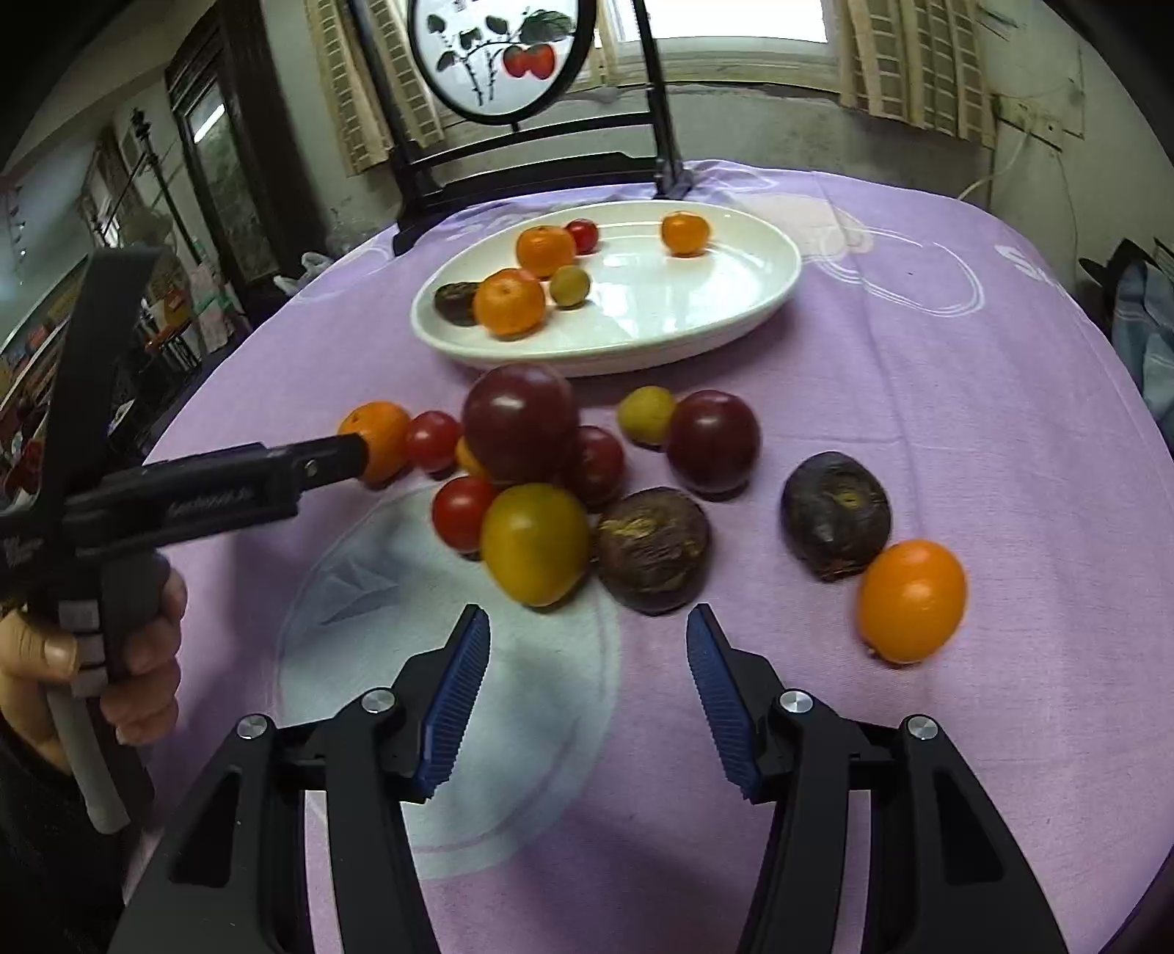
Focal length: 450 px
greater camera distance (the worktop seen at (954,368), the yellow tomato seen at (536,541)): worktop
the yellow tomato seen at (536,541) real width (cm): 3.7
